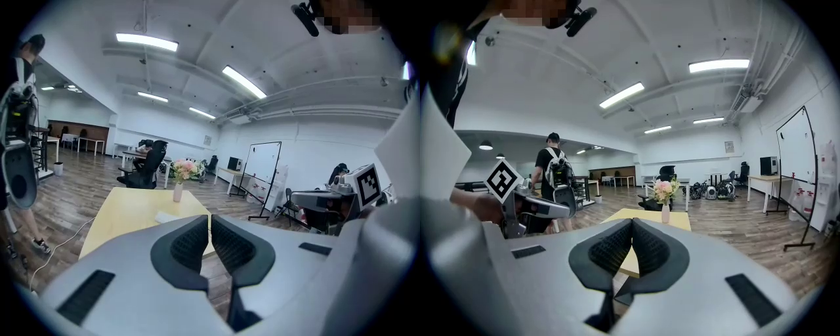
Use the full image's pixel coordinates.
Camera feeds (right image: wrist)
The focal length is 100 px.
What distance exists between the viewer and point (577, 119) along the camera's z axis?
112.00 inches

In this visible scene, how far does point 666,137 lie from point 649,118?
162.0cm

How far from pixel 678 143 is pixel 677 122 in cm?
112.5

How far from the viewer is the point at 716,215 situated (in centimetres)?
174.7

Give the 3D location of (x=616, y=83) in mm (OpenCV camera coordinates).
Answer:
(-473, -2511, 2354)

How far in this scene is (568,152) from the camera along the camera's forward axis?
17.532 feet

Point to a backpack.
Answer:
[554, 176]

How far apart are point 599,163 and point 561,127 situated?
4011mm

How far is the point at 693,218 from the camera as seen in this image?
187.1cm

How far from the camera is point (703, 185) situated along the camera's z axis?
3.554m

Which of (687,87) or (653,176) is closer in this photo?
(687,87)

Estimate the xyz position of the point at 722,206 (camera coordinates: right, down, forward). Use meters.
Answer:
(2.457, 1.018, 2.075)

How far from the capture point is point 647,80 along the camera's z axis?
2327 mm

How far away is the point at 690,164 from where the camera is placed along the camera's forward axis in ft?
15.670

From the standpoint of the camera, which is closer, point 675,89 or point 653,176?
point 675,89

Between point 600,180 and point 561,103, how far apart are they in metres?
4.919

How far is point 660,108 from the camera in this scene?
3.615 meters

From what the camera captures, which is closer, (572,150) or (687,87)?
(687,87)
